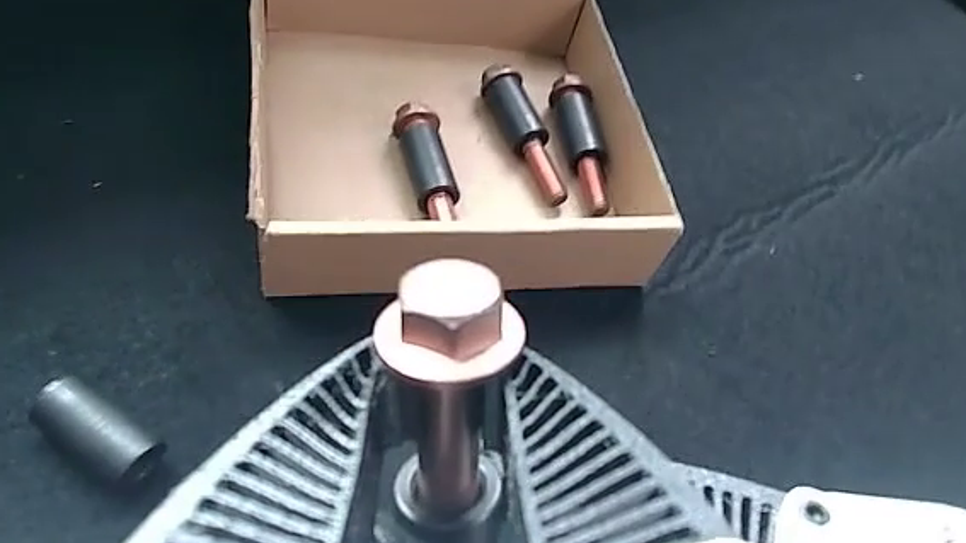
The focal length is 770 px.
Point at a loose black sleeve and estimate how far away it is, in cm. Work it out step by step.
Location: (96, 434)
Endpoints: (39, 394), (147, 477)
Span in pixels = sqrt((147 - 39)^2 + (477 - 394)^2) = 136 px
Actual span: about 3.8 cm
Distance = focal length * actual span / span in pixels = 770 * 3.8 / 136 = 21.5 cm
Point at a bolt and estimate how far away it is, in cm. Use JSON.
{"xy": [448, 317], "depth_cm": 11.0}
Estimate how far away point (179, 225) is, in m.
0.28
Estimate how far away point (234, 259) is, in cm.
27.9
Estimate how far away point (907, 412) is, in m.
0.33
